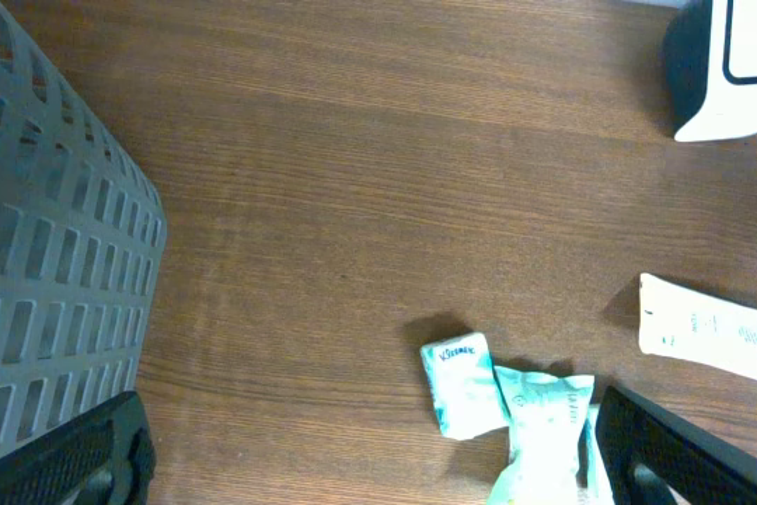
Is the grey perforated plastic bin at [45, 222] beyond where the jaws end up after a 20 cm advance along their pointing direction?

No

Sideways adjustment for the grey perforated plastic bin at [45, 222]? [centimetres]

15.6 to the left

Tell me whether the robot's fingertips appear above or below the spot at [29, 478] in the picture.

Above

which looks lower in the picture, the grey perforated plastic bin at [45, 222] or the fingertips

The fingertips

